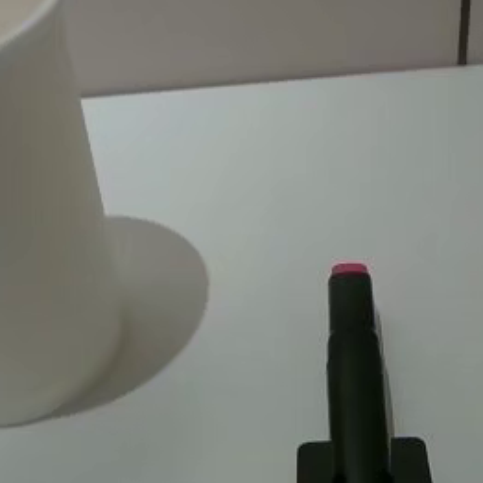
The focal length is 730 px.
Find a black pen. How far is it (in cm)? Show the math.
Location: (351, 356)
Opposite edges: (331, 437), (392, 434)
Size in the image = sqrt((392 - 331)^2 + (437 - 434)^2) = 61 px
Actual size: about 1.4 cm
Distance = focal length * actual size / size in the image = 730 * 1.4 / 61 = 16.8 cm
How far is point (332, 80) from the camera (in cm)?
36.5
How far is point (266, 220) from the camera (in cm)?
28.5
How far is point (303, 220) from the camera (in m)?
0.284
